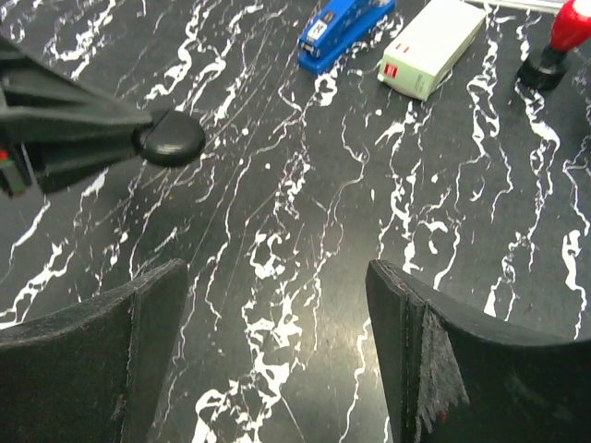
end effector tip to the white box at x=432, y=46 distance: 30.9 cm
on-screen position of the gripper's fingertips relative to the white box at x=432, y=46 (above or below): Below
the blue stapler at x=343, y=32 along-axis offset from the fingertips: 33.1 cm
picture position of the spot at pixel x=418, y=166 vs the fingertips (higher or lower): Higher
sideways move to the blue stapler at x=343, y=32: Right 6.5 cm
